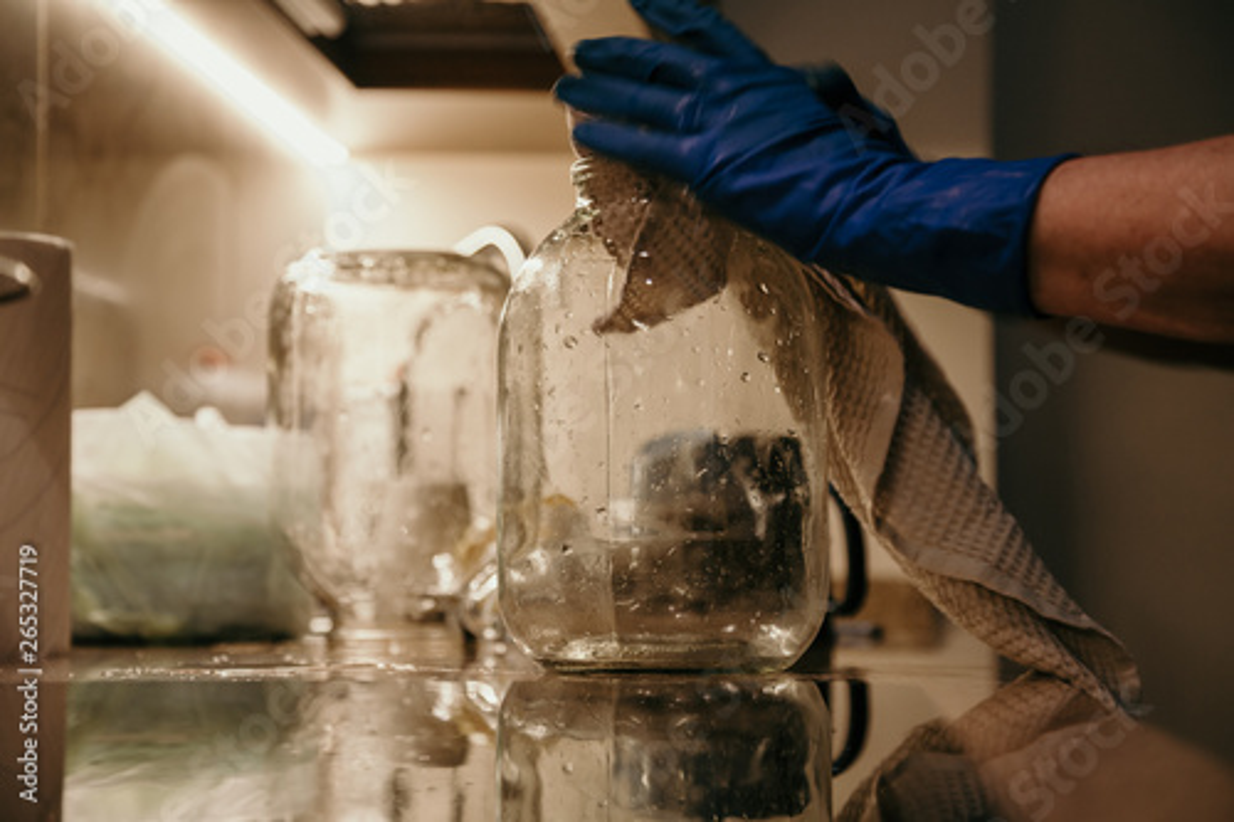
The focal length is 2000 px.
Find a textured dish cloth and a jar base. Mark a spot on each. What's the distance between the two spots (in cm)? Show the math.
Textured dish cloth: at (874, 435), depth ~ 97.3 cm
Jar base: at (662, 657), depth ~ 90.8 cm
Gap in the image plane ~ 14.5 cm
Depth gap = 97.3 - 90.8 = 6.5 cm
Total distance = sqrt(gap in the image plane**2 + depth gap**2) = sqrt(14.5**2 + 6.5**2) = 15.9 cm
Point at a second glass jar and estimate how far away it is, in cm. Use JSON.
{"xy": [662, 450], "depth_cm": 93.0}
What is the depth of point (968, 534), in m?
0.970
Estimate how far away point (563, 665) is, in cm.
93.3
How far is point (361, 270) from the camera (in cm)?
134.5
